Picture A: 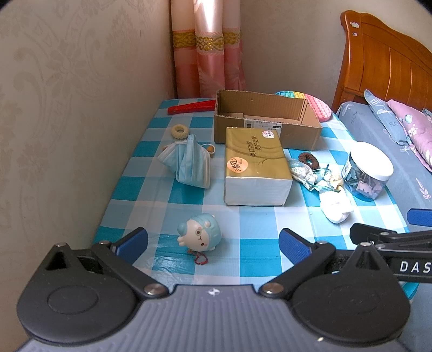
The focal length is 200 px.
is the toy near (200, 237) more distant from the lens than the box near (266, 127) nope
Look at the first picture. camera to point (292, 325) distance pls approximately 4.2 cm
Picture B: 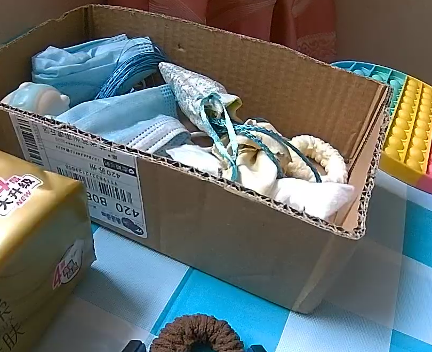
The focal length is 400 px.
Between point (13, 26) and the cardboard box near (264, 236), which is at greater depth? point (13, 26)
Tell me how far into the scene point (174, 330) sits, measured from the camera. approximately 13.8 cm
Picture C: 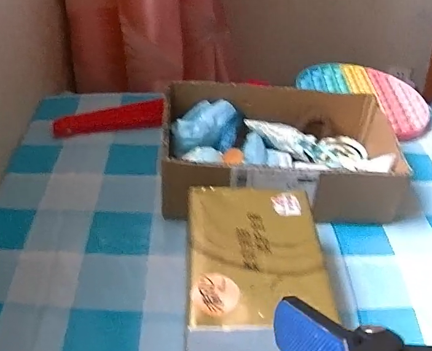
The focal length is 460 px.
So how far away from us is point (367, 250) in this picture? approximately 40.0 cm
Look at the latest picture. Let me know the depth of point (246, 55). approximately 129.0 cm
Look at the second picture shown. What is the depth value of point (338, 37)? approximately 96.6 cm
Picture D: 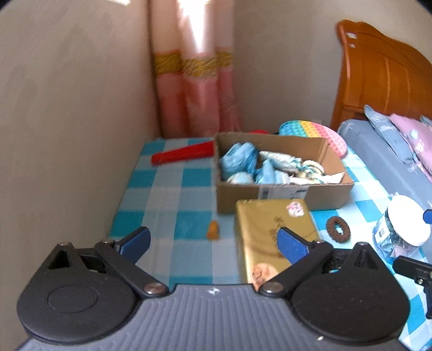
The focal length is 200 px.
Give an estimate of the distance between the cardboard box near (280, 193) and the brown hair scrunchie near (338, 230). approximately 12.4 cm
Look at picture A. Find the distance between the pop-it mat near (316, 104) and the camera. approximately 57.6 cm
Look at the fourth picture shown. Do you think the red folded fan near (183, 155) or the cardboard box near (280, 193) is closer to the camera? the cardboard box
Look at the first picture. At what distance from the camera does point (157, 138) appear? approximately 44.0 cm
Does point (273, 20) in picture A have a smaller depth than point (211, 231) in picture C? nope
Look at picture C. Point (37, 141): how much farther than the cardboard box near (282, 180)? approximately 12.3 cm
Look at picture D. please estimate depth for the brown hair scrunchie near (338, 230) approximately 27.7 cm
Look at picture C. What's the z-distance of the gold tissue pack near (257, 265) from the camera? approximately 29.6 cm
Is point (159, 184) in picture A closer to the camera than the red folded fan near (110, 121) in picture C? yep
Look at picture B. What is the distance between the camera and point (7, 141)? approximately 19.2 cm
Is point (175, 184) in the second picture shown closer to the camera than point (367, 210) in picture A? yep
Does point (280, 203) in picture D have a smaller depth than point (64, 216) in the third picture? yep
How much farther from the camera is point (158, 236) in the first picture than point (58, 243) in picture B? 12.3 cm
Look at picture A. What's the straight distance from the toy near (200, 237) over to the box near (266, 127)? approximately 25.6 cm
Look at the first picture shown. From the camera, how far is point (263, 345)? approximately 3.6 cm
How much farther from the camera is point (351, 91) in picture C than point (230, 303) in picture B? 44.8 cm
